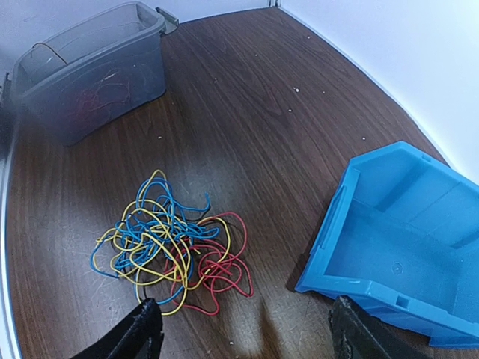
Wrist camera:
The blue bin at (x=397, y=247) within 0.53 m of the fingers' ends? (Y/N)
Y
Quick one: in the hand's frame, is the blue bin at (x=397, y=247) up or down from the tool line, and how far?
down 0.099 m
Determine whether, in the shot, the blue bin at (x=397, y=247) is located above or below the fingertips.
above
